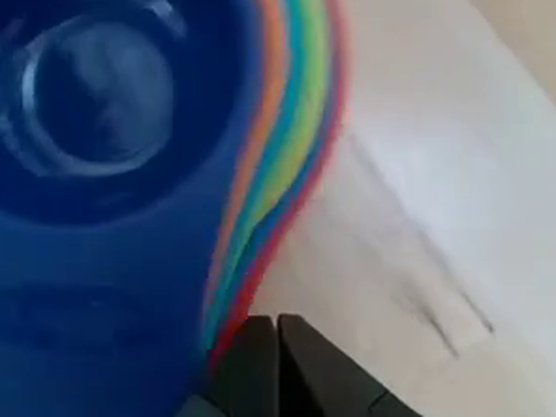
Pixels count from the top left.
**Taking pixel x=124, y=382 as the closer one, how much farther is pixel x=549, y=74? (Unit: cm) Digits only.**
6.1

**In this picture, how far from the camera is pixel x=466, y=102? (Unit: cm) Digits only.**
16.0

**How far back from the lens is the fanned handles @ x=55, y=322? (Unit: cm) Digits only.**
9.9

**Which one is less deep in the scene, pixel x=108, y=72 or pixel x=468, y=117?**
pixel x=108, y=72

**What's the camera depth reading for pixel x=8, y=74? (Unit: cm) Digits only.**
11.3

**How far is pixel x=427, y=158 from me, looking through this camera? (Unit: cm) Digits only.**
15.8

